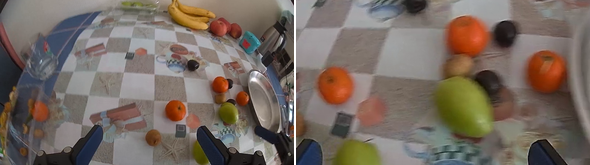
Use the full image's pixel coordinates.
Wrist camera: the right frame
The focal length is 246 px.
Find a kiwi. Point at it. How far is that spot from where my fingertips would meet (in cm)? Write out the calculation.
Where the fingertips would meet: at (425, 139), depth: about 12.9 cm
Kiwi: at (457, 65), depth: about 20.5 cm
Forward = object depth - fingertip depth = 20.5 - 12.9 = 7.6 cm
Right of the fingertips: about 2.8 cm
Down from the fingertips: about -4.1 cm
Straight-line distance = sqrt(forward^2 + right^2 + down^2) = sqrt(7.6^2 + 2.8^2 + (-4.1)^2) = 9.1 cm
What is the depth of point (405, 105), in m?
0.217
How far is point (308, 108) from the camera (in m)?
0.235
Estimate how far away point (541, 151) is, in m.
0.091
